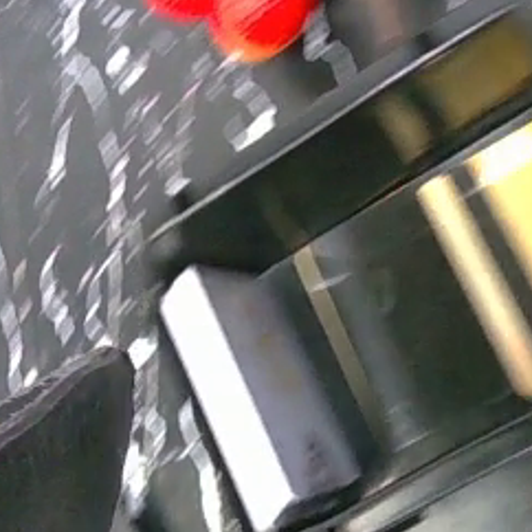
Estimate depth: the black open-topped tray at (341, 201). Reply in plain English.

Depth: 310 mm.

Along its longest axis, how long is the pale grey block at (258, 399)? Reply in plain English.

Around 87 mm, longest side.

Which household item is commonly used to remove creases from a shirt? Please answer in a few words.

A clothes iron

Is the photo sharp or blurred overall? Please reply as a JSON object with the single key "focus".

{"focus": "blurred"}

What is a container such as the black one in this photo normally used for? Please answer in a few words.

Holding or storing items

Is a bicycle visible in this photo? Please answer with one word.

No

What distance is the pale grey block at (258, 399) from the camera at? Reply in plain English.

278 mm or so.

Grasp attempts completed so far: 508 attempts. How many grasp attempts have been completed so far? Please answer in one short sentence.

A total of 508 grasp attempts have been completed so far.

